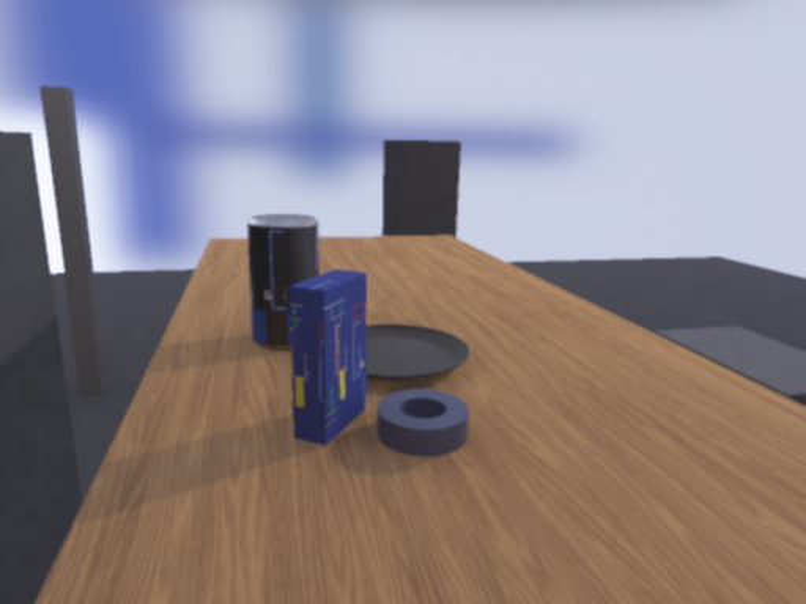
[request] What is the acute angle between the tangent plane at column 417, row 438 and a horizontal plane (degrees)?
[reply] 89
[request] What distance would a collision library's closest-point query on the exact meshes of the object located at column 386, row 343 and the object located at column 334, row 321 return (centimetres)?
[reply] 3.7
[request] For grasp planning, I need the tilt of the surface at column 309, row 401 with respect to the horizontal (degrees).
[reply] 90
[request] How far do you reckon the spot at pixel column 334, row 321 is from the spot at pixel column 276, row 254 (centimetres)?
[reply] 17.7
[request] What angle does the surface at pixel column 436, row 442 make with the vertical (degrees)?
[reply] 0
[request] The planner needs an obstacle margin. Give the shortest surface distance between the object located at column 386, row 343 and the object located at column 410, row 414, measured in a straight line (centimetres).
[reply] 4.3
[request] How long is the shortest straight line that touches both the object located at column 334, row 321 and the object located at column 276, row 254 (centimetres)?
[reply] 12.4
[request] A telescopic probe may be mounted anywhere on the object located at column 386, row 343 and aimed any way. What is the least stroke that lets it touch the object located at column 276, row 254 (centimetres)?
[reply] 1.2
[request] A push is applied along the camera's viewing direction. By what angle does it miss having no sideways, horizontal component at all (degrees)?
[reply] 75
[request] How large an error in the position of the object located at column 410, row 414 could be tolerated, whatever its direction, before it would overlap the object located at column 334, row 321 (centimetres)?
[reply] 2.0
